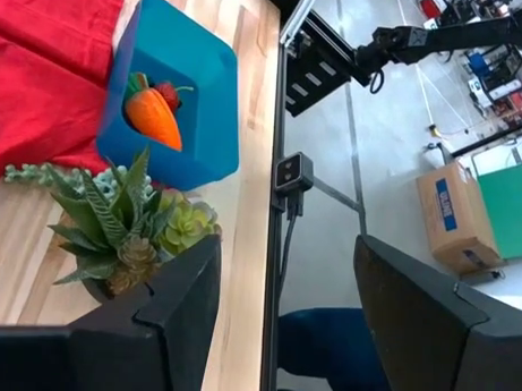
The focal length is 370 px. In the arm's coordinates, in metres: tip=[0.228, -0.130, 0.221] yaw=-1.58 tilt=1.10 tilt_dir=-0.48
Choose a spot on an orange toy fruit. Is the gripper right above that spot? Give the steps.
Orange toy fruit: at (150, 113)
Spot straight below the gripper: (51, 352)
Offset right in the image ≈ 0.017 m
Offset up in the image ≈ 0.214 m
Image right, in the arm's axes = (cos(yaw), sin(yaw)) = (cos(-1.58), sin(-1.58)) = (-0.009, -1.000)
Image up, in the arm's axes = (-sin(yaw), cos(yaw)) = (1.000, -0.009)
Move = offset right × image right + offset up × image up = 0.017 × (-0.009, -1.000) + 0.214 × (1.000, -0.009) = (0.214, -0.019) m
New position = tip + move = (0.228, -0.130) + (0.214, -0.019) = (0.442, -0.149) m
Length of the move = √(0.214² + (-0.019)²) = 0.215 m
Lined up (within 0.02 m)? 0.215 ≥ 0.02, so no
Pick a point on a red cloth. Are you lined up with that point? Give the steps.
Red cloth: at (16, 35)
Spot straight below the gripper: (51, 352)
Offset right in the image ≈ -0.107 m
Offset up in the image ≈ 0.251 m
Image right, in the arm's axes = (cos(yaw), sin(yaw)) = (cos(-1.58), sin(-1.58)) = (-0.009, -1.000)
Image up, in the arm's axes = (-sin(yaw), cos(yaw)) = (1.000, -0.009)
Move = offset right × image right + offset up × image up = -0.107 × (-0.009, -1.000) + 0.251 × (1.000, -0.009) = (0.252, 0.105) m
New position = tip + move = (0.228, -0.130) + (0.252, 0.105) = (0.480, -0.025) m
Length of the move = √(0.252² + 0.105²) = 0.273 m
Lined up (within 0.02 m)? 0.273 ≥ 0.02, so no
